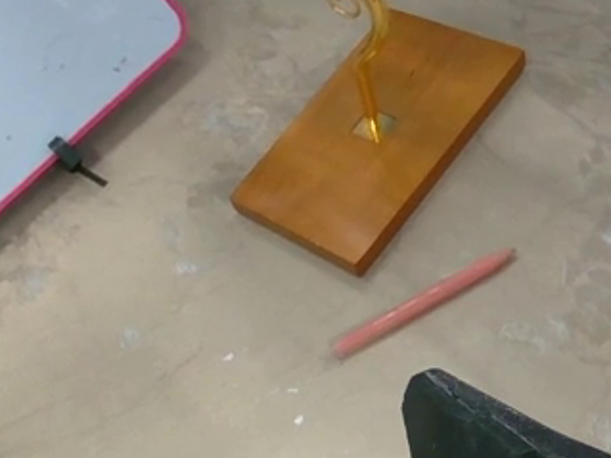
<question>Length of the straight line joining the spot at (288, 146) and the spot at (158, 129) in centimeters? Round it.</question>
<answer>Estimated: 14 cm.</answer>
<question>So is the spot at (213, 311) further from the camera than 130 cm, would you say? Return a boolean.</question>
<answer>False</answer>
<question>How far is the spot at (447, 265) away from the spot at (546, 165) in centimeters? Round it.</question>
<answer>roughly 10 cm</answer>
<question>Work out how far the spot at (288, 146) is from the camera's viewpoint. (Unit: centimeters) Round it.</question>
<answer>I'd say 66 cm.</answer>
<question>Estimate the distance from the camera to the spot at (516, 349). (Unit: centimeters) Round it.</question>
<answer>I'd say 55 cm.</answer>
<question>quick q: the spot at (447, 265) under 80 cm from the cam? Return a boolean.</question>
<answer>True</answer>
